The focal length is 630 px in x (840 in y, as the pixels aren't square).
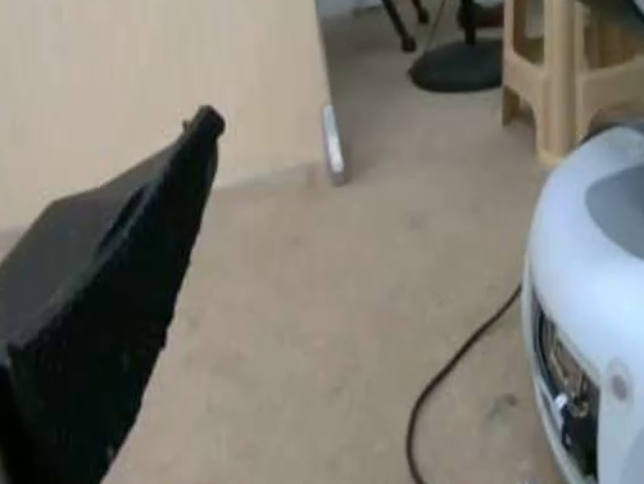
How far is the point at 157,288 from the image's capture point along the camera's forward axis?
0.103 metres

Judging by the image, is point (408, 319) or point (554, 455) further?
point (408, 319)

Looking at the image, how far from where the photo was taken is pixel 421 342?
3.021 feet

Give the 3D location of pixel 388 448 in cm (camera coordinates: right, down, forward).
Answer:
(8.4, 18.7, 77.8)

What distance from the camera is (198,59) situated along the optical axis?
1.443 m

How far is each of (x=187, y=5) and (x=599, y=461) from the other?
1160mm

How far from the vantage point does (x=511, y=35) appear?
1420mm

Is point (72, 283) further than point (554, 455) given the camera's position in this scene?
No

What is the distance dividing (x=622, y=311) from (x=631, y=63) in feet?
2.868

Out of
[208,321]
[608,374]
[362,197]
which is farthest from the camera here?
[362,197]

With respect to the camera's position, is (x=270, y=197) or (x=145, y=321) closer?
(x=145, y=321)

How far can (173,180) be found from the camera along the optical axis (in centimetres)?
10.8

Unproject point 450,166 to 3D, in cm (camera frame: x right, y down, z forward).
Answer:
(29.1, -12.7, 137.5)

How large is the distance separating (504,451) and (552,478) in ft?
0.218

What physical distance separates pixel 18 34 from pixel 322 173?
671mm

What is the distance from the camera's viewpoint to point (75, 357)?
85 mm

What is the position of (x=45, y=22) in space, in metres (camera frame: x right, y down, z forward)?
(-0.573, -0.352, 1.417)

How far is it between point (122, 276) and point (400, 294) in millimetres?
949

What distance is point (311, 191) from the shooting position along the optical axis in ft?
4.649

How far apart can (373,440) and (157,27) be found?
0.927m

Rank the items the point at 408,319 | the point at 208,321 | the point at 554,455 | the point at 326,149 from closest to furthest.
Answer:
the point at 554,455 → the point at 408,319 → the point at 208,321 → the point at 326,149

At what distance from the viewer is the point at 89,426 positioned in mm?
89

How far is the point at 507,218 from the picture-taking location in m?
1.149
